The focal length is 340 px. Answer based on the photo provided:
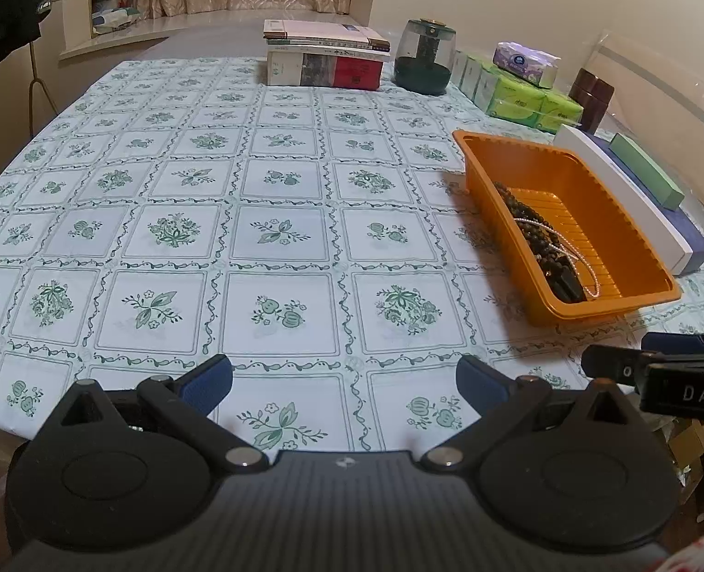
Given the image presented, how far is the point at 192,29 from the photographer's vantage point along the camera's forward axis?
0.849 m

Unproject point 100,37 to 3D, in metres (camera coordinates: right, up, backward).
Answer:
(-1.276, 1.248, -1.023)

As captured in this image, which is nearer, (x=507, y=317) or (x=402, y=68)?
(x=507, y=317)

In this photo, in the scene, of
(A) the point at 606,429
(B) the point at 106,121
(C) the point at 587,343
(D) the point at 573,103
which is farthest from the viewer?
(D) the point at 573,103

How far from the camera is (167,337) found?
211mm

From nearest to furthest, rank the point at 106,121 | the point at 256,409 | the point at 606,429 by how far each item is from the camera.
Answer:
1. the point at 606,429
2. the point at 256,409
3. the point at 106,121

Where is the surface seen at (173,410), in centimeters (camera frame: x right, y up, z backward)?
(-4.5, -3.2, -7.5)

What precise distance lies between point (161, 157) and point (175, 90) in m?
0.259

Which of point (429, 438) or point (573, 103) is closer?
point (429, 438)

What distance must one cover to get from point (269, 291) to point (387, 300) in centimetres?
8.9

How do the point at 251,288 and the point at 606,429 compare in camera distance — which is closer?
the point at 606,429

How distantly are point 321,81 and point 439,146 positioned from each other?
27.6 centimetres

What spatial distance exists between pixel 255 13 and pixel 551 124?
1644 mm

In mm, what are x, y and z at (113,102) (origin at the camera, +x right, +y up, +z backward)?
(-419, 319, -430)

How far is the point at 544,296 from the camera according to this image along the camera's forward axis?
0.216 m

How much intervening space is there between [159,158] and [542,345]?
0.447m

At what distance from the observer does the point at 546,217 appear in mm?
374

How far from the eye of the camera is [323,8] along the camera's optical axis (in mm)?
1502

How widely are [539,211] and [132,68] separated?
2.802 ft

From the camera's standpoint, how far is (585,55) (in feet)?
3.892

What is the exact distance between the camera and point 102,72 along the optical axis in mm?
1024

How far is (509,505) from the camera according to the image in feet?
0.145

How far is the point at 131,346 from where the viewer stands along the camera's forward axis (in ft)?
0.657
